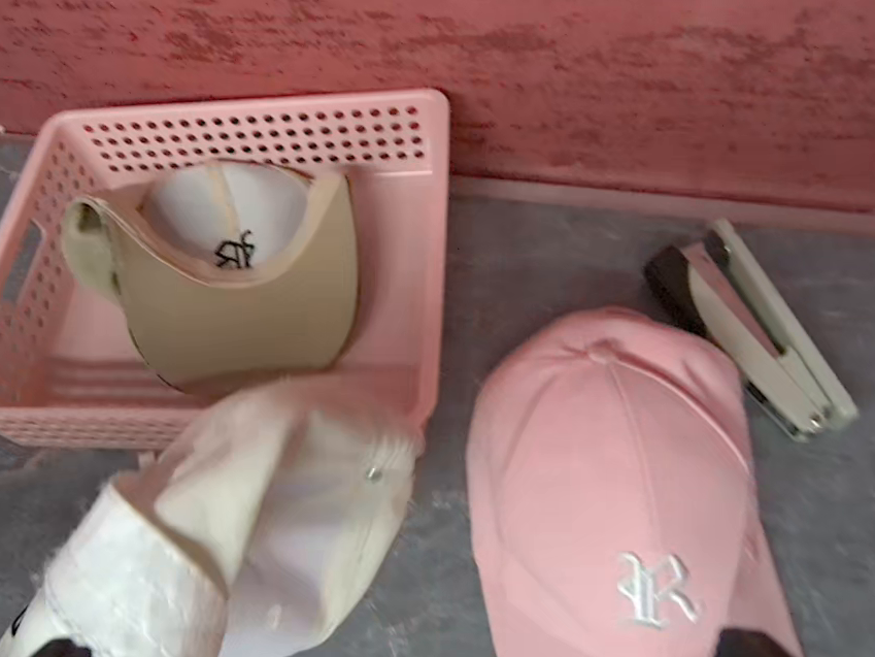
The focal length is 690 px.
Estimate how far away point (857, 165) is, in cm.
50.7
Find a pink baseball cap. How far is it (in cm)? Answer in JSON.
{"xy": [624, 555], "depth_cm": 34.7}
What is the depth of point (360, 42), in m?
0.522
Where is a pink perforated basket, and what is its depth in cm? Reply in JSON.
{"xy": [39, 374], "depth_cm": 54.6}
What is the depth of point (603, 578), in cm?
35.2
